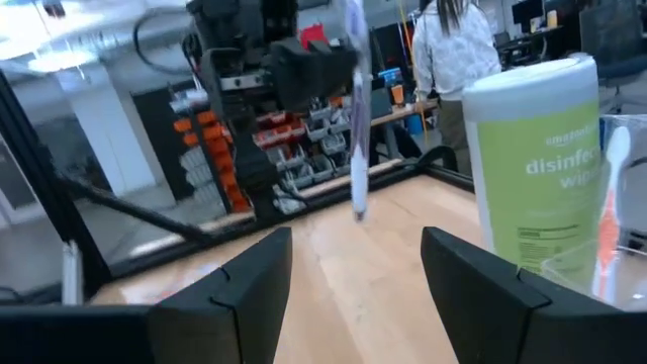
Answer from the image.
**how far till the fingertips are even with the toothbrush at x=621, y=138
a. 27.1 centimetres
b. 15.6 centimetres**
b

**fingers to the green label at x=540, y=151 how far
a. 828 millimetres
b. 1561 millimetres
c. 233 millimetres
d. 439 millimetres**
c

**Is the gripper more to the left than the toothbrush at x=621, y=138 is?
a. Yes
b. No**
a

